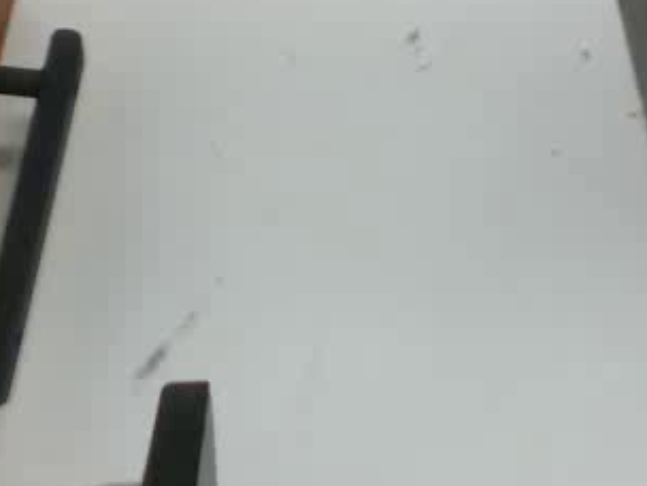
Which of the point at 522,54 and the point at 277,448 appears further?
the point at 522,54

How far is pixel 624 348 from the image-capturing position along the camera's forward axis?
0.57 m

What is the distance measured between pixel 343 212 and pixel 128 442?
0.492 feet

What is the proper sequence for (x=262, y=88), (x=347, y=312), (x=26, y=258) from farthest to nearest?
(x=262, y=88) > (x=347, y=312) > (x=26, y=258)

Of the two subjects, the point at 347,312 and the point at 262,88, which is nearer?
the point at 347,312

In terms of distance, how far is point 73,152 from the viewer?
0.62 meters

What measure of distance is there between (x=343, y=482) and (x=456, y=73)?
0.746ft

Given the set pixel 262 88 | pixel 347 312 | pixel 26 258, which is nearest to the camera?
pixel 26 258

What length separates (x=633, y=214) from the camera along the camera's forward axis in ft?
1.99

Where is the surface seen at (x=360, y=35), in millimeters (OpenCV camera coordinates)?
(19, -107, 665)

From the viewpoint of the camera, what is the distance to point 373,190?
61.3cm

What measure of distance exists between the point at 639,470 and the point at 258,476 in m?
0.16

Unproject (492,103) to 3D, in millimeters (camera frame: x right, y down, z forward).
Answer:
(84, -69, 643)

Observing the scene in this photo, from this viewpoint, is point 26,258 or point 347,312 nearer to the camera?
point 26,258

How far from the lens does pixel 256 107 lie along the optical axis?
25.13 inches

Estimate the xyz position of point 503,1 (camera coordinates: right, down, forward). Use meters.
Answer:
(0.094, -0.126, 0.679)

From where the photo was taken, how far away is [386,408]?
1.813 feet

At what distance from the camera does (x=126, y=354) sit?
0.56 metres

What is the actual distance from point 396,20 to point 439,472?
0.820 ft

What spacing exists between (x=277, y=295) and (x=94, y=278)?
84 mm

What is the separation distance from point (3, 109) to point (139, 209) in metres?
0.09

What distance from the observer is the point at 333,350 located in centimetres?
56.7

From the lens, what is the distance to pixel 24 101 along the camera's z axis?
25.09 inches
